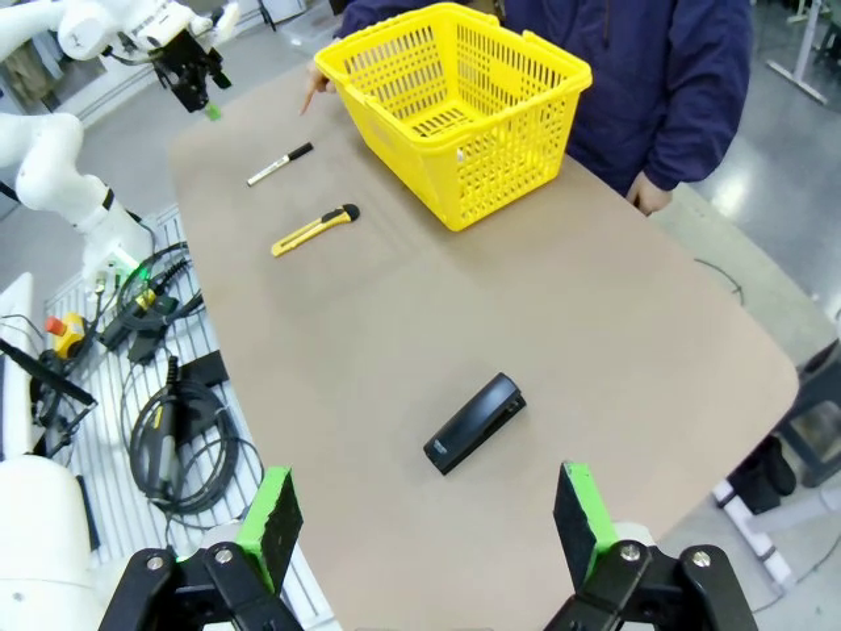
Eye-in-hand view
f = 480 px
Which is nearer in depth, the yellow basket located at (x=463, y=101) or the black stapler located at (x=497, y=401)?
Answer:
black stapler
What's the overall length of the black stapler located at (x=497, y=401), in mm?
Answer:
112
